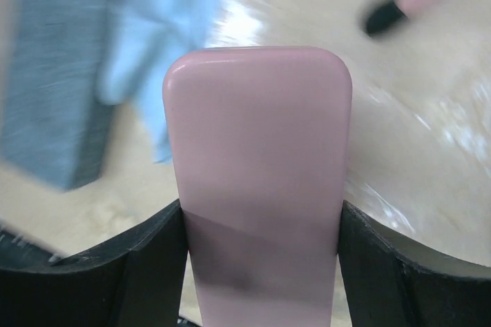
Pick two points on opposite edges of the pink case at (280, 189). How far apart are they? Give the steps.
Physical size ≈ 6.7 cm
Opposite edges: (178, 189), (343, 189)
Size in the image = 343 - 178 = 165 px
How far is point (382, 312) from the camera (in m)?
0.089
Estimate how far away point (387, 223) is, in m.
0.209
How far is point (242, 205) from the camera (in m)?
0.123
